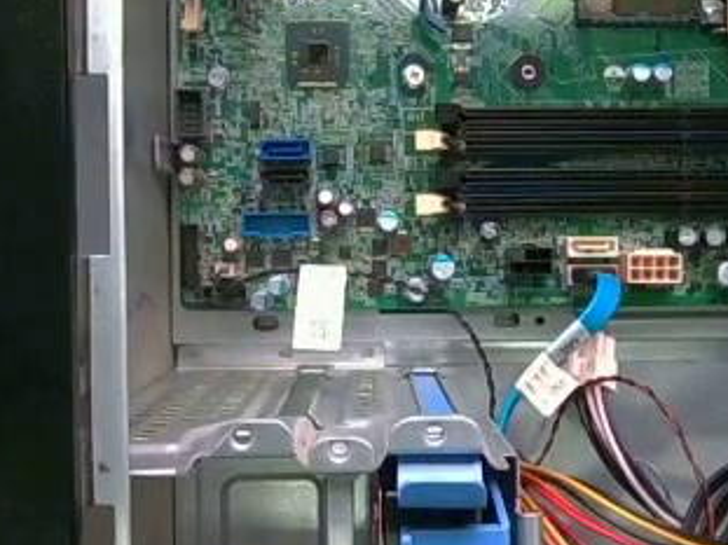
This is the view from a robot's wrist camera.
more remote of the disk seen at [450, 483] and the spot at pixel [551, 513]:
The spot at pixel [551, 513]
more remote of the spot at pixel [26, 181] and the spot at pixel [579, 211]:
The spot at pixel [579, 211]
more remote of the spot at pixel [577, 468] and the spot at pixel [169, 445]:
The spot at pixel [577, 468]
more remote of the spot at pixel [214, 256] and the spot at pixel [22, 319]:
The spot at pixel [214, 256]
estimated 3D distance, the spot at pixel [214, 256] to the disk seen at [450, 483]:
16.4 centimeters
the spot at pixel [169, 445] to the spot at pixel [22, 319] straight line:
4.2 centimeters
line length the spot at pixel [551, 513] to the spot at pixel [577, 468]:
5.2 centimeters
